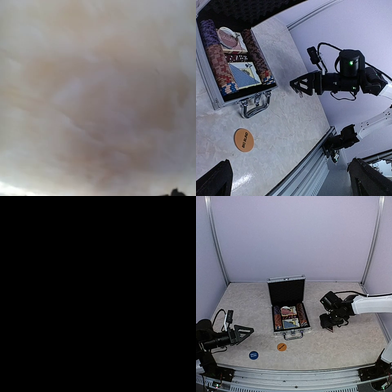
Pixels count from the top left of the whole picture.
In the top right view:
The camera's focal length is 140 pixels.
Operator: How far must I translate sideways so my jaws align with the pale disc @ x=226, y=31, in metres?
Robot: Estimate: 0.150 metres left.
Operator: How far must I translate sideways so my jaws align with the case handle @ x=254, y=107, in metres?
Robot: Estimate: 0.081 metres left.
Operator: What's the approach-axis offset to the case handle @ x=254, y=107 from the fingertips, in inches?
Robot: That'd be 9.3 inches.
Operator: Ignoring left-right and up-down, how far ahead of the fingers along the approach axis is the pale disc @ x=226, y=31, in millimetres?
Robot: Roughly 277 millimetres.
